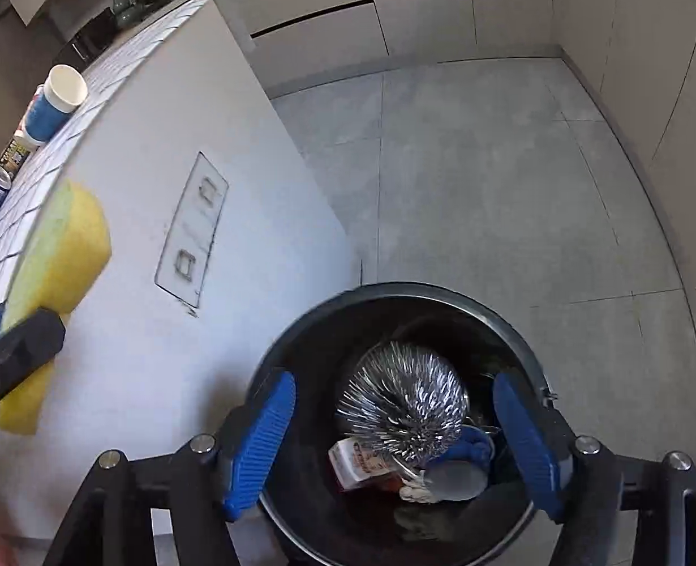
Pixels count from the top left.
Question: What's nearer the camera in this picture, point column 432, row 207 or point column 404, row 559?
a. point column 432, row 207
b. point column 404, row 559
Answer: b

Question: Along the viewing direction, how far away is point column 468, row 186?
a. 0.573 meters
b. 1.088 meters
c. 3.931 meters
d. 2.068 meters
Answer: b

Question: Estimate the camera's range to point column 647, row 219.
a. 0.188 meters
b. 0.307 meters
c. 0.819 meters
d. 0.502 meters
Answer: c

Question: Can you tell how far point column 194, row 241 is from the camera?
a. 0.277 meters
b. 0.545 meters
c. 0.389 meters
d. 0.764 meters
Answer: c

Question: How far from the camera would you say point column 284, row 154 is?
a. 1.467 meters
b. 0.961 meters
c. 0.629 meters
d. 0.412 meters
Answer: c

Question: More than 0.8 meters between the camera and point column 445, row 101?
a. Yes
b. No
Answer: a

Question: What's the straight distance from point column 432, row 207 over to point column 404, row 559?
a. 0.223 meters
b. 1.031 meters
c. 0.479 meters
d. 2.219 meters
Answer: b

